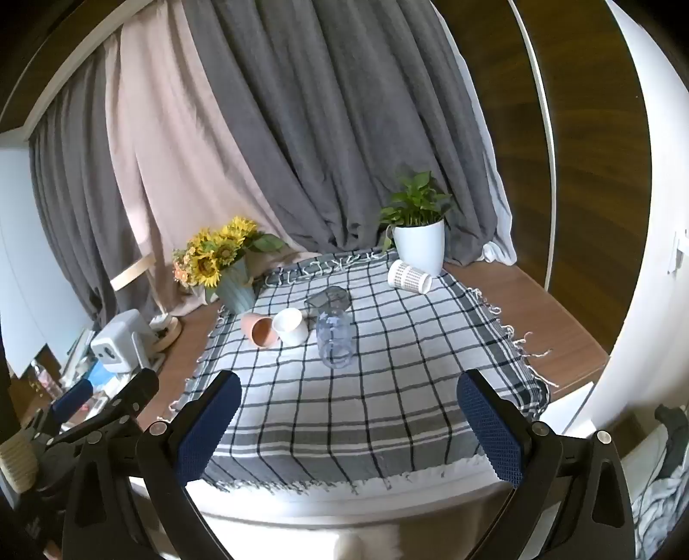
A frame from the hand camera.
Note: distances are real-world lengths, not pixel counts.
Question: Measure how far point [291, 375] and point [300, 83] are from each other. Tell me briefly.
Answer: Close to 29.2 inches.

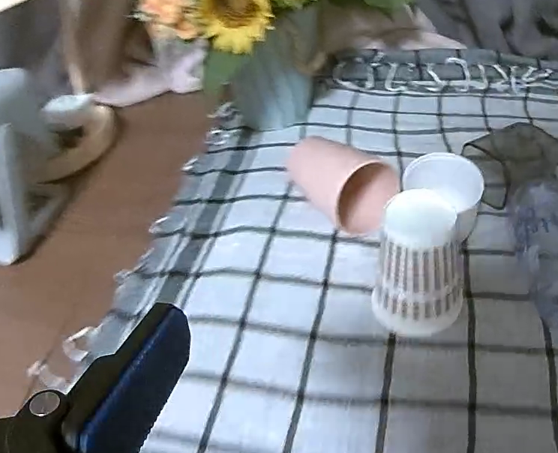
Question: Measure how far point [373, 368] and point [448, 46] are from each other. Tell me briefly.
Answer: Close to 20.1 inches.

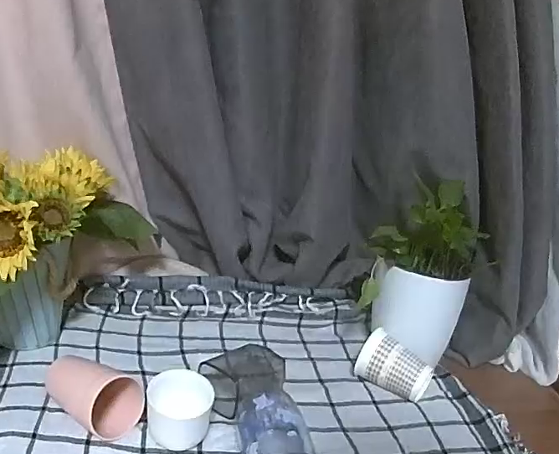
Question: Measure how far point [73, 3] and point [423, 85] are from each other. Tell me briefly.
Answer: Close to 20.0 inches.

